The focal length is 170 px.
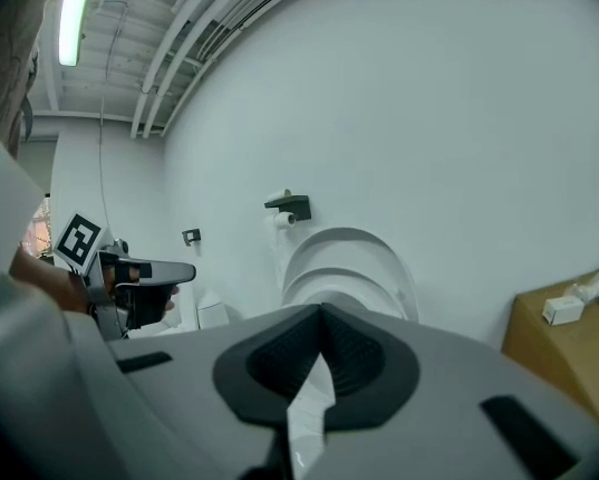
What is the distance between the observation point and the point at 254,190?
0.874m

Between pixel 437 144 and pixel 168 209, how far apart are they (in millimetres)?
2626

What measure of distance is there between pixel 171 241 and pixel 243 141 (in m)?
1.854

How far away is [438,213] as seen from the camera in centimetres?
41.4

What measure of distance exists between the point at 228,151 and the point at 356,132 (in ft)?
2.779

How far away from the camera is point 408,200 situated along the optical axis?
462 mm

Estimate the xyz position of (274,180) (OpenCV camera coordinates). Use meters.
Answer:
(-0.122, -0.285, 0.778)

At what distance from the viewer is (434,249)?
43.9cm

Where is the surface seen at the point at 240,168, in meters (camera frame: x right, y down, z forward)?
(-0.357, -0.417, 0.925)

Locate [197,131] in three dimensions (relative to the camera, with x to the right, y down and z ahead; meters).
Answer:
(-0.956, -0.957, 1.248)

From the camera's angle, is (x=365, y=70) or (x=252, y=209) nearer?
(x=365, y=70)

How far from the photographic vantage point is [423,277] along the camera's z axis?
47.3 centimetres

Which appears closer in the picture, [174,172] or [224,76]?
[224,76]

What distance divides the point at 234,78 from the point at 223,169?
696mm

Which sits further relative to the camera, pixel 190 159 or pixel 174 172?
pixel 174 172

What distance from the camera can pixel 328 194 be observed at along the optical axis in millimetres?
628

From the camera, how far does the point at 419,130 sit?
0.388m

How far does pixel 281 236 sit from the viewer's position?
2.273ft

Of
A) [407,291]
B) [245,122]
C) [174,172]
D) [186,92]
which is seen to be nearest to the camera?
[407,291]

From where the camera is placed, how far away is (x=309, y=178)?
0.664 meters

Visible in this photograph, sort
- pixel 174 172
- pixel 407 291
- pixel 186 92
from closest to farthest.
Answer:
pixel 407 291, pixel 186 92, pixel 174 172

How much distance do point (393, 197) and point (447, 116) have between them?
329 millimetres

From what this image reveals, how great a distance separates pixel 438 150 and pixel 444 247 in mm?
309
